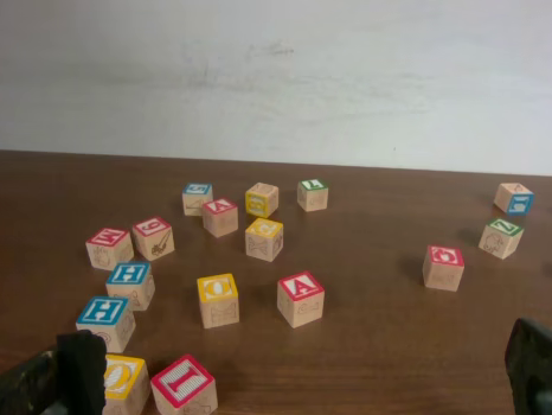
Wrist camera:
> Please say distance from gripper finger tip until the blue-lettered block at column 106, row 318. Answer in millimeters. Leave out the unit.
246
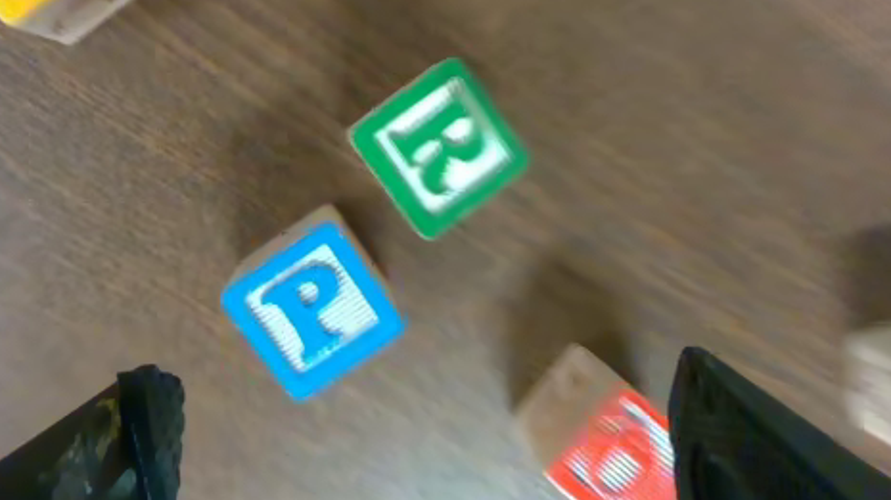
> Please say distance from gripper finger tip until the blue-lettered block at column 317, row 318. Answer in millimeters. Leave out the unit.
51
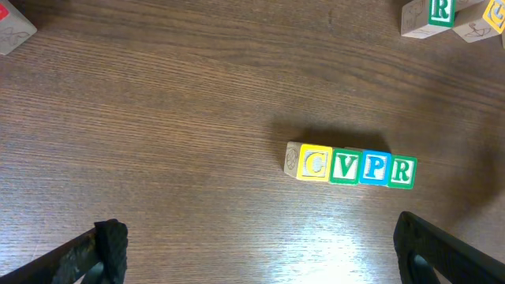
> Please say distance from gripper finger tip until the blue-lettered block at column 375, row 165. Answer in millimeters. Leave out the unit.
172
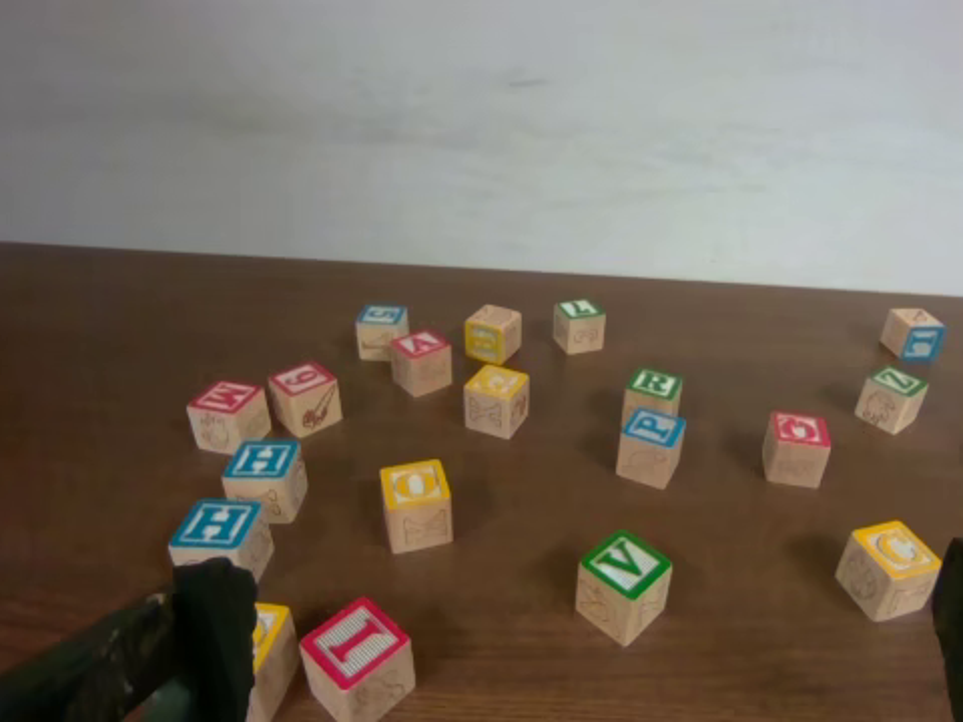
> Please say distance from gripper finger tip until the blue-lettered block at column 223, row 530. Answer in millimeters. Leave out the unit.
252
